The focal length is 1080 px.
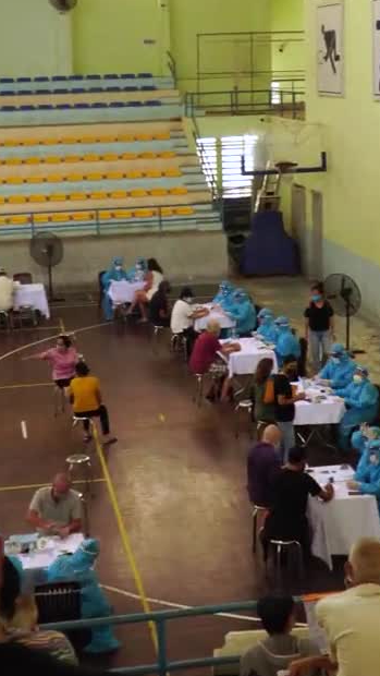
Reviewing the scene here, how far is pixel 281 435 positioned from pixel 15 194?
1558 centimetres

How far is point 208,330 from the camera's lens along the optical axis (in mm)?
15674

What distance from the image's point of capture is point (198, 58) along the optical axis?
31.7 meters

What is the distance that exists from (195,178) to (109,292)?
7164 mm

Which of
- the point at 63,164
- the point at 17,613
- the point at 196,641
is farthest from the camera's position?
the point at 63,164

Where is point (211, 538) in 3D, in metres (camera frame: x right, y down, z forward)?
(0.22, 2.02, 11.05)

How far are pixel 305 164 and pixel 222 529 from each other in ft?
44.6

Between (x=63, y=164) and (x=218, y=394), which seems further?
(x=63, y=164)

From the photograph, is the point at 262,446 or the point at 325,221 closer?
the point at 262,446

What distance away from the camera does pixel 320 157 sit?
2282cm

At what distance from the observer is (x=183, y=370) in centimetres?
1743

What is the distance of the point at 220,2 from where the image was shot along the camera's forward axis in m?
31.6

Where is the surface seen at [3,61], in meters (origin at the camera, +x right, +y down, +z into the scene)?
(-5.46, -8.08, 31.05)

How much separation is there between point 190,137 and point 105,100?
3.03 m

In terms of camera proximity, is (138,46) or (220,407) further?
(138,46)

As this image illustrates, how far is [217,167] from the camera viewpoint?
31.1 metres

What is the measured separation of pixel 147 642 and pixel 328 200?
15.2m

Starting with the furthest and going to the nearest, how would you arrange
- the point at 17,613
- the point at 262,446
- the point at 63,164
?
the point at 63,164, the point at 262,446, the point at 17,613

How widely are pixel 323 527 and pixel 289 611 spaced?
149 inches

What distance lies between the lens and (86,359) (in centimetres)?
1816

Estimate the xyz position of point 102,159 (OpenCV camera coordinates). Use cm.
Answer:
(-225, -460, 2757)

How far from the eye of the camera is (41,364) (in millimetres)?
17871

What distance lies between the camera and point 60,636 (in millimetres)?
5145
